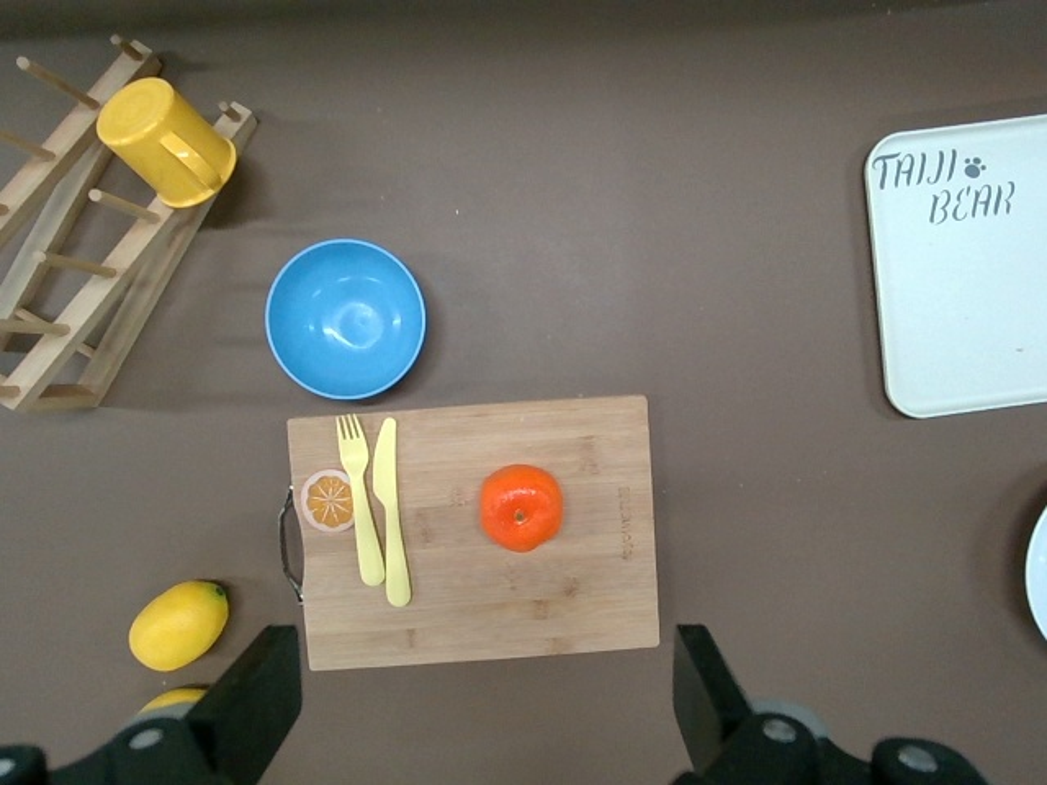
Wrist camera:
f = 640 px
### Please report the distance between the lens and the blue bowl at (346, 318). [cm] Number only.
57.1

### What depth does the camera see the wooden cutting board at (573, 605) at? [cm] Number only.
58.8

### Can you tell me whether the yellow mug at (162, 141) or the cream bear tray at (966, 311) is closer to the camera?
yellow mug

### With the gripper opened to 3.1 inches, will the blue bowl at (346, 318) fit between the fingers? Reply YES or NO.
NO.

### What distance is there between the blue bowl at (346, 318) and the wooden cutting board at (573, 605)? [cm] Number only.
33.6

